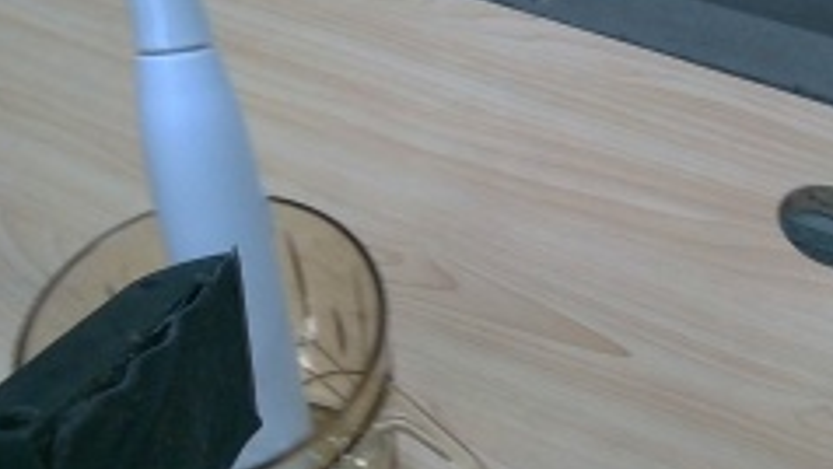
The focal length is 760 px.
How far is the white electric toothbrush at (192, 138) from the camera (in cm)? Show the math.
Actual span ≈ 2.0 cm
Edge pixels: (146, 151), (244, 124)
Span in pixels = sqrt((244 - 146)^2 + (151 - 124)^2) = 102 px
Distance = focal length * actual span / span in pixels = 760 * 2.0 / 102 = 14.9 cm
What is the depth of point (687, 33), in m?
1.46
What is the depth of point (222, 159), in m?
0.16
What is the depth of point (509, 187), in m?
0.34
